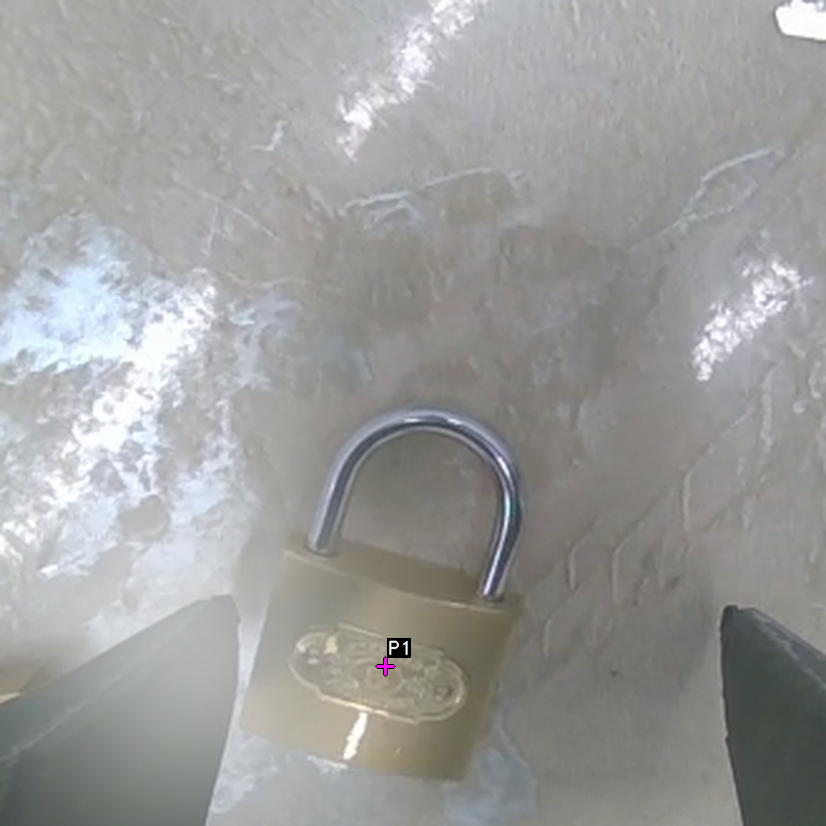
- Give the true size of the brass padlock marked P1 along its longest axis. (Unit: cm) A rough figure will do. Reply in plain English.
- The true length of the brass padlock marked P1, not its pixel size, is 6 cm.
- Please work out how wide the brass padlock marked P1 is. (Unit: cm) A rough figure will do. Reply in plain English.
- The brass padlock marked P1 has a width of 4 cm.
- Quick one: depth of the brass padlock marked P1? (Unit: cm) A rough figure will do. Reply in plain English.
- In camera coordinates, the brass padlock marked P1 has a depth of 15 cm.
